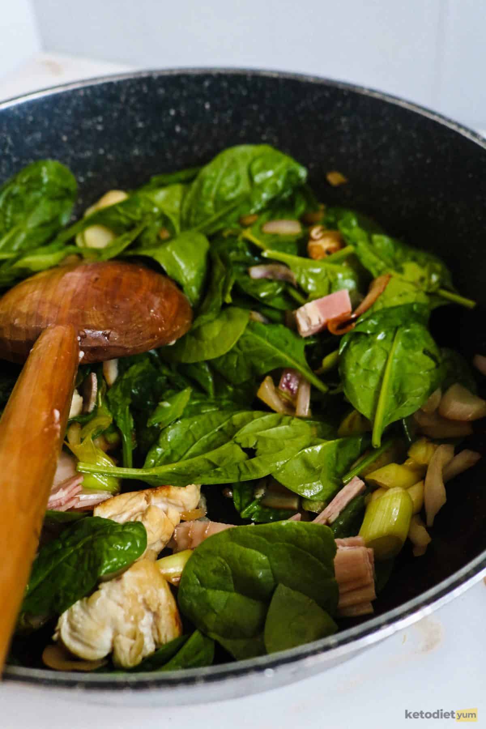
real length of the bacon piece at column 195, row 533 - 2.9 cm
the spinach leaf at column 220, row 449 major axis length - 10.7 cm
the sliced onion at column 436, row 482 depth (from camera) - 41.8 cm
